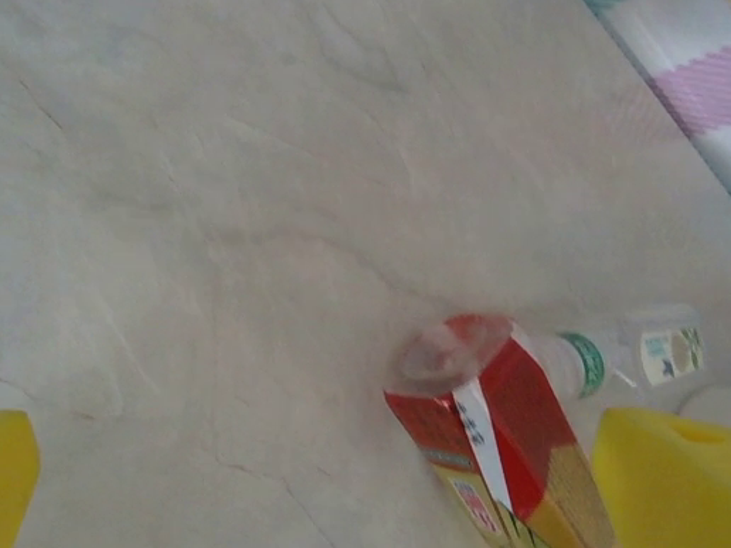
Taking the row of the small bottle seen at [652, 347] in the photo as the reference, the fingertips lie below it.
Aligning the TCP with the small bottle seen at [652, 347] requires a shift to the right.
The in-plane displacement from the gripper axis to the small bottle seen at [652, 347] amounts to 20.9cm right and 14.1cm down.
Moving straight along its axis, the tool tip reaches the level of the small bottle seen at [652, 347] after 20.2cm.
